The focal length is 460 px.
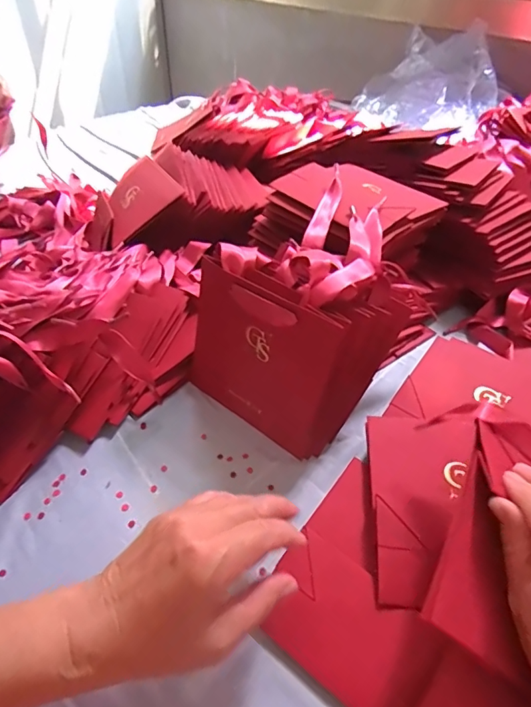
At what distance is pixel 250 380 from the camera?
41.4 centimetres

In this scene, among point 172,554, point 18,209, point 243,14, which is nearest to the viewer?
point 172,554

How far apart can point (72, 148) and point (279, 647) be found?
3.462 feet

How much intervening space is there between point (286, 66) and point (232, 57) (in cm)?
31.3

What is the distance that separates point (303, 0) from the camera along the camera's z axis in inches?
62.09

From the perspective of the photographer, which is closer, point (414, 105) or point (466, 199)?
point (466, 199)

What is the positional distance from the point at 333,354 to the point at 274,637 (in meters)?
0.193

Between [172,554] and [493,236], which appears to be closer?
[172,554]

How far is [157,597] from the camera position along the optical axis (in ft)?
0.749

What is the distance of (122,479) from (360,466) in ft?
0.645

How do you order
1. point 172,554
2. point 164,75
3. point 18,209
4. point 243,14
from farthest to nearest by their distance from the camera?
1. point 164,75
2. point 243,14
3. point 18,209
4. point 172,554

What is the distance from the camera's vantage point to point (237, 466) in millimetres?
399

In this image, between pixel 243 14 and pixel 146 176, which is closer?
pixel 146 176

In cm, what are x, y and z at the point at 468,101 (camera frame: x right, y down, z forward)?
(45.8, -57.0, 104.3)

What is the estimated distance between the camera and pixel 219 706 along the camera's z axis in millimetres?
277

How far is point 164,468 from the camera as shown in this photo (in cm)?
39.2

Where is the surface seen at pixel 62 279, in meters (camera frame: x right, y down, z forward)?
(-0.195, -0.071, 0.443)

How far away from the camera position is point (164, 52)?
1.888m

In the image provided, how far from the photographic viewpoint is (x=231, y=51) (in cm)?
160.7

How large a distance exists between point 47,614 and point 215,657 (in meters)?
0.090

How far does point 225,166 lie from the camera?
2.165 feet

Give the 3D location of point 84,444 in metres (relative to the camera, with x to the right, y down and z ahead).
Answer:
(-0.159, 0.080, 0.407)

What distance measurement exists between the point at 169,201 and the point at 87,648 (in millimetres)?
437
